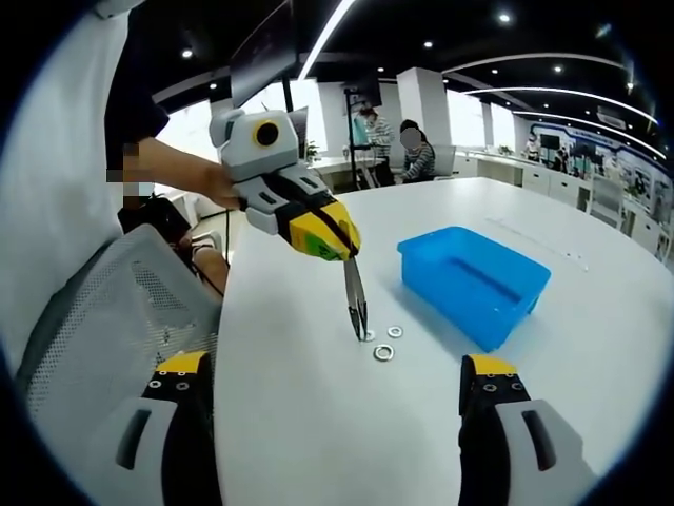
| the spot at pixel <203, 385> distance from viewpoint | 0.08m |
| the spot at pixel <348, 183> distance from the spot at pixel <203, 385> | 2.80m |
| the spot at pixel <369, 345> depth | 0.20m |
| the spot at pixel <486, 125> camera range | 4.04m |
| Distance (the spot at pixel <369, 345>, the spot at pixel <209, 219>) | 4.67m |
